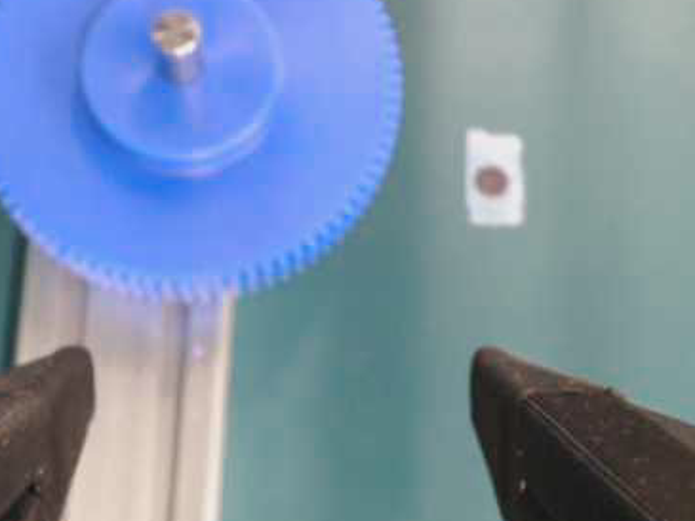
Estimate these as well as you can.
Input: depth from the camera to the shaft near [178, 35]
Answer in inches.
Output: It's roughly 12.3 in from the lens.
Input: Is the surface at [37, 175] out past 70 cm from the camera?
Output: No
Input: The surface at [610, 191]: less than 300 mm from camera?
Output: No
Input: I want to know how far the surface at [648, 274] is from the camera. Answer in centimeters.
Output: Estimated at 38.0 cm.
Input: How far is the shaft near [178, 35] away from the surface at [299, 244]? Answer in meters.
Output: Best guess: 0.063 m.
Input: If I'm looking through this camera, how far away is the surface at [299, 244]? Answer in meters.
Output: 0.325 m, roughly.
